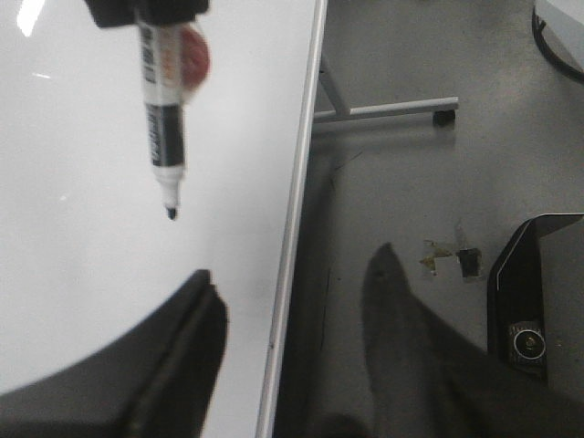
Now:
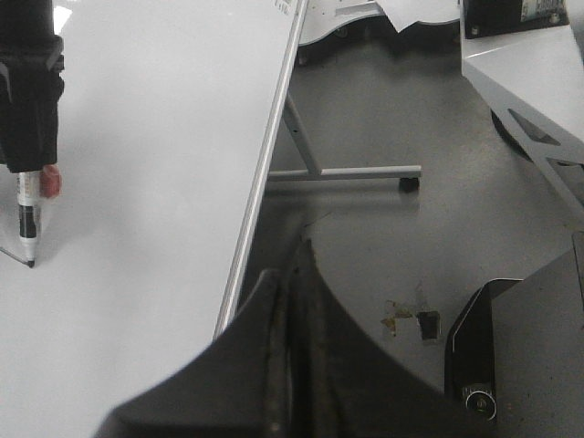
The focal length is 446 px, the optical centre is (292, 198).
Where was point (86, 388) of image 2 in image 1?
hidden
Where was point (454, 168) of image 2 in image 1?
[493, 96]
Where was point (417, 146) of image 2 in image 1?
[451, 74]
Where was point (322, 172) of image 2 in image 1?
[351, 111]
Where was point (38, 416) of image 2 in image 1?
hidden
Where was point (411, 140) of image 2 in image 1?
[444, 68]
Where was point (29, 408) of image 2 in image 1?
hidden
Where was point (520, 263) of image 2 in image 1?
[566, 194]
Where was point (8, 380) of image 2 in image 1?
hidden
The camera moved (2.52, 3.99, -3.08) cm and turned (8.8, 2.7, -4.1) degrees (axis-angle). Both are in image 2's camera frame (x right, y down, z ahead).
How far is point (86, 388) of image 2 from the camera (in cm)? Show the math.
Same point in image 1: hidden, so can't triangulate
Depth by eye ≈ 37.1 cm
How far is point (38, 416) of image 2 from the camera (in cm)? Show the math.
Same point in image 1: hidden, so can't triangulate
Depth by eye ≈ 34.3 cm
